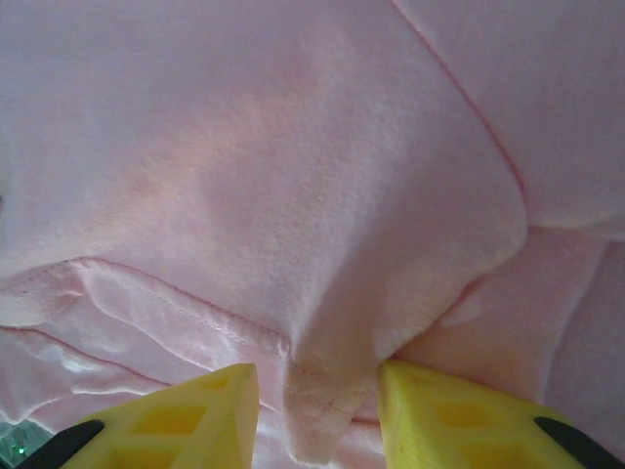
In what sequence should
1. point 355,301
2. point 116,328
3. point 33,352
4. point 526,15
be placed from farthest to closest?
point 33,352 → point 116,328 → point 355,301 → point 526,15

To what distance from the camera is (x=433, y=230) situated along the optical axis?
0.075m

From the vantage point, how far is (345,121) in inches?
3.07

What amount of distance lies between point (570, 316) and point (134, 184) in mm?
105

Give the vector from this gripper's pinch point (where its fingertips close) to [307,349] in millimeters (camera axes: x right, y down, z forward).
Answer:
(-3, -8, -2)

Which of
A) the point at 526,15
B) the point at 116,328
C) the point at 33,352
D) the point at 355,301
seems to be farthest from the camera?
the point at 33,352

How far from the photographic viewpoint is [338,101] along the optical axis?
3.06 inches

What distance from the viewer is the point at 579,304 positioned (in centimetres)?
6.8

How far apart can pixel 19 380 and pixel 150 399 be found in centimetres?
15.1

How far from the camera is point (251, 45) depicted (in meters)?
0.080

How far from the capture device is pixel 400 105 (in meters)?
0.072

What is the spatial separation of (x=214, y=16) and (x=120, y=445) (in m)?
0.083

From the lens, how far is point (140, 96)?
9.5 centimetres

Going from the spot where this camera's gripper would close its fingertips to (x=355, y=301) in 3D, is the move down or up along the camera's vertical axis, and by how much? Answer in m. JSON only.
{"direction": "up", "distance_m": 0.021}

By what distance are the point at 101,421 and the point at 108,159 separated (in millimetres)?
68

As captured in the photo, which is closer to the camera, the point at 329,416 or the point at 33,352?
the point at 329,416

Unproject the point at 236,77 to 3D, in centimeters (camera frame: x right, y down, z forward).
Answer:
(-1.7, -3.4, 8.2)

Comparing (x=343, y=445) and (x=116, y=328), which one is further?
(x=116, y=328)

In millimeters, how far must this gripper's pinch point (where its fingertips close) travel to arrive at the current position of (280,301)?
21

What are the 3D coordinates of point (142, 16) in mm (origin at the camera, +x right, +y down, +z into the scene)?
(-41, -52, 89)

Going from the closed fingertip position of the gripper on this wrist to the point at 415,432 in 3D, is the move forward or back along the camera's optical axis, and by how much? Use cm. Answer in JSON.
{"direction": "back", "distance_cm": 3.2}

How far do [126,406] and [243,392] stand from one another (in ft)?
0.071

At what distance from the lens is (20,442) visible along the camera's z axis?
24.5 centimetres

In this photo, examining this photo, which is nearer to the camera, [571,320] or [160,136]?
[571,320]

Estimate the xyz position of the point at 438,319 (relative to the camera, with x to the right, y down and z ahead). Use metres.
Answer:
(0.026, 0.018, 0.080)

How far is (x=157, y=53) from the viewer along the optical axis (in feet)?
0.294

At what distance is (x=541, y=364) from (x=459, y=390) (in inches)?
0.65
